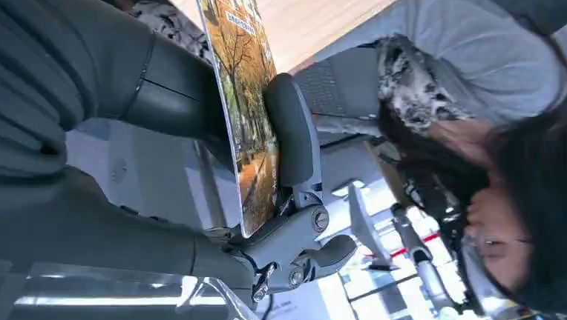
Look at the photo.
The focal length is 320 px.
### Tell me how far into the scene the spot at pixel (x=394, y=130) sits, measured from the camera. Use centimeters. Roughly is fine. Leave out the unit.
75

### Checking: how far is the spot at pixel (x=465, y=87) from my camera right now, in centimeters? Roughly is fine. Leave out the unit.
53

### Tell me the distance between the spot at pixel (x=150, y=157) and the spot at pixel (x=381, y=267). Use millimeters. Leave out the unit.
2421

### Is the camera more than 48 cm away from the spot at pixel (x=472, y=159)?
Yes

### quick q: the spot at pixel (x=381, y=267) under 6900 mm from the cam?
Yes

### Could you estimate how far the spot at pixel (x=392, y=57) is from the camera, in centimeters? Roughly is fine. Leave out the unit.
65

